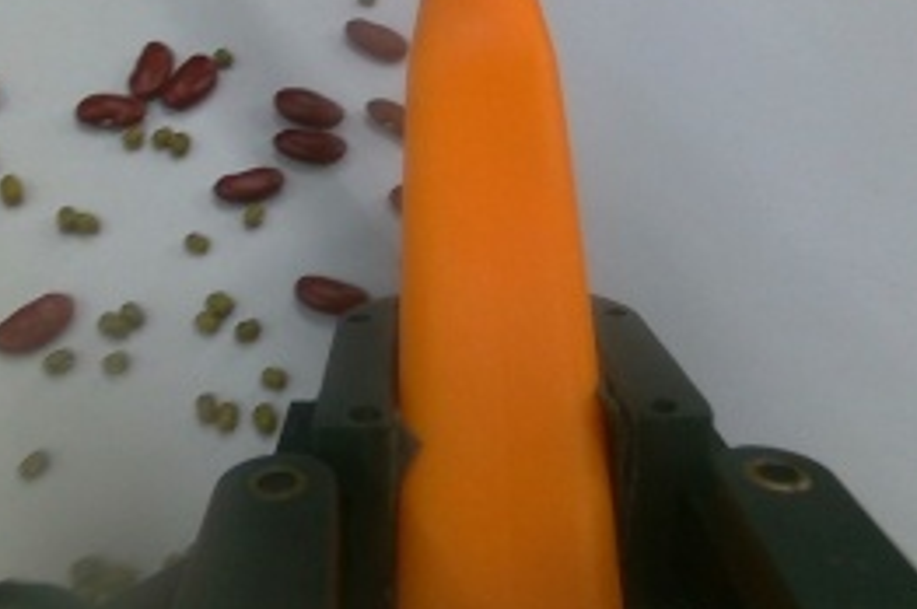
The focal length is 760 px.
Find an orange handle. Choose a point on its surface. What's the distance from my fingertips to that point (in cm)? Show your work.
Where the fingertips would meet: at (475, 357), depth ≈ 11.2 cm
Orange handle: at (505, 596), depth ≈ 7.1 cm
Ahead = object depth − fingertip depth = 7.1 − 11.2 = -4.1 cm
Right of the fingertips ≈ 0.0 cm
Down from the fingertips ≈ 2.0 cm
Total distance = √(ahead² + right² + down²) = √((-4.1)² + 0.0² + 2.0²) = 4.6 cm
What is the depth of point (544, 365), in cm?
8.1
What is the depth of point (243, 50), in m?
0.18
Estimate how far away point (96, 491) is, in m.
0.13
